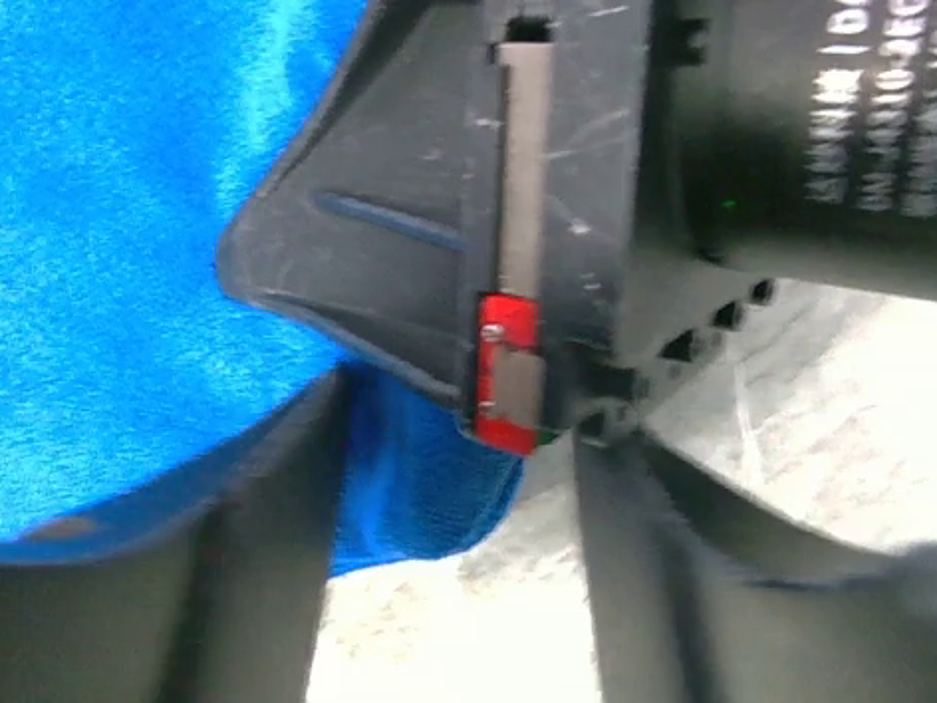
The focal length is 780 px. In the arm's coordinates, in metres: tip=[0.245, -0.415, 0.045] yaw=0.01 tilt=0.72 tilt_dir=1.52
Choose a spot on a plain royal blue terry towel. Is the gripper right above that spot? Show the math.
Plain royal blue terry towel: at (86, 74)
Where the gripper would land: (460, 363)
Offset right in the picture ≈ -0.073 m
Offset up in the picture ≈ 0.060 m
Picture right, in the arm's axes = (cos(yaw), sin(yaw)) = (cos(0.01), sin(0.01)) = (1.000, 0.010)
Picture up, in the arm's axes = (-sin(yaw), cos(yaw)) = (-0.010, 1.000)
Move = offset right · picture right + offset up · picture up = -0.073 · (1.000, 0.010) + 0.060 · (-0.010, 1.000) = (-0.074, 0.059) m
Target = tip + move = (0.245, -0.415) + (-0.074, 0.059) = (0.171, -0.356) m
Length of the move = √((-0.074)² + 0.059²) = 0.095 m
Lined up (within 0.02 m)? 0.095 ≥ 0.02, so no
